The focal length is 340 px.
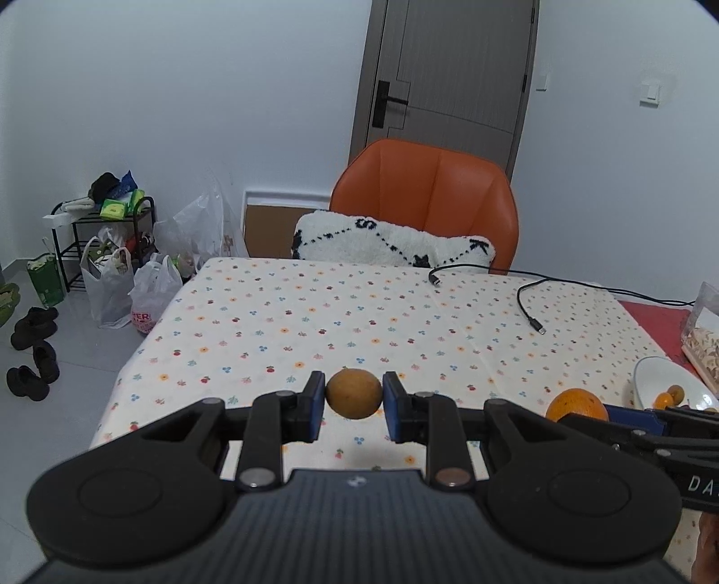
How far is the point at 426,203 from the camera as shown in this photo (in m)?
0.84

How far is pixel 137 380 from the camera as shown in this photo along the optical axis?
0.23 meters

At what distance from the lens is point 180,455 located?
0.201ft

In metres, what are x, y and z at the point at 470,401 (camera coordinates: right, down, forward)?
(0.099, 0.088, 0.269)

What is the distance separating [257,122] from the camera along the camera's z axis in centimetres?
137.0

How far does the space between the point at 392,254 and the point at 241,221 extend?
1.04 m

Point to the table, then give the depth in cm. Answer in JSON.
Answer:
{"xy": [315, 315], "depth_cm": 35.2}

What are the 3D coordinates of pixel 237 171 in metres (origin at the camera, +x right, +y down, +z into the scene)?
(-0.585, -0.629, 1.480)

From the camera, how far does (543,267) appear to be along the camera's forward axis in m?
1.37

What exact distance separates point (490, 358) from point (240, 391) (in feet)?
0.80

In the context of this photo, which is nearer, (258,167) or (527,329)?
(527,329)

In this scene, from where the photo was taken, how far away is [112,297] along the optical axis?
4.083 ft

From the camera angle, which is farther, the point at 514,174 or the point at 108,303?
the point at 514,174

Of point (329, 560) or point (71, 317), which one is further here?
point (71, 317)

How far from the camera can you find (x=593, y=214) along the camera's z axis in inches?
40.89

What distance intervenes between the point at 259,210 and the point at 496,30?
1.55m

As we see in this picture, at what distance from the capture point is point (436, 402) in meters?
0.10

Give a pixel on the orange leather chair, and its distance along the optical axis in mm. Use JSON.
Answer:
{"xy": [427, 198], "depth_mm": 840}

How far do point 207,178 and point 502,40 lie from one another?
1.68 m
